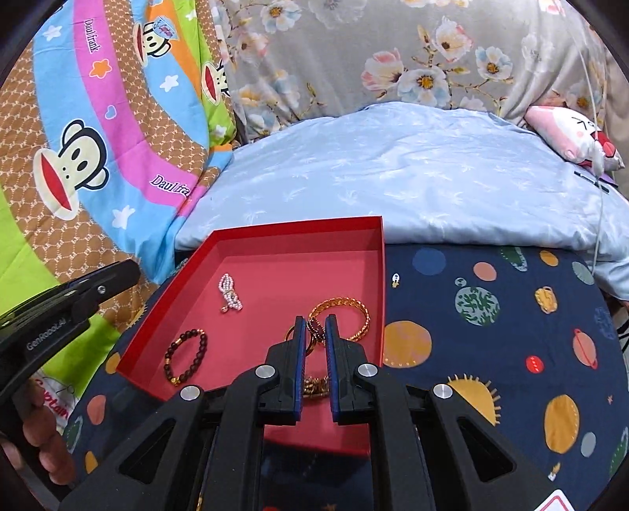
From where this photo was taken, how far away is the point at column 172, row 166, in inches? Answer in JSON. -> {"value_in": 19.2}
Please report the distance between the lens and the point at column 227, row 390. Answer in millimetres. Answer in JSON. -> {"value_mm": 68}
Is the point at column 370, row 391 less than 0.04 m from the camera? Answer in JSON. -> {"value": false}
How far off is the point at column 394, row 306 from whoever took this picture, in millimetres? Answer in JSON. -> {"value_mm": 230}
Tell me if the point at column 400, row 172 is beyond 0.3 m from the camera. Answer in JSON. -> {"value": true}
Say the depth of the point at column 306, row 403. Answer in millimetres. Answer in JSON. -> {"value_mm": 172}
